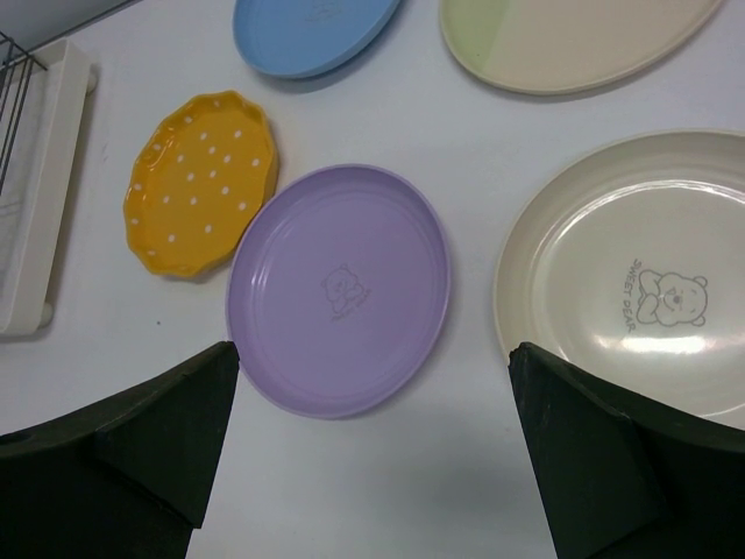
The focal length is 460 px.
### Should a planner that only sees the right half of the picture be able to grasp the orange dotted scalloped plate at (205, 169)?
No.

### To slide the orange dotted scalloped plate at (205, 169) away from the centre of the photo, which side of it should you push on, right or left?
Right.

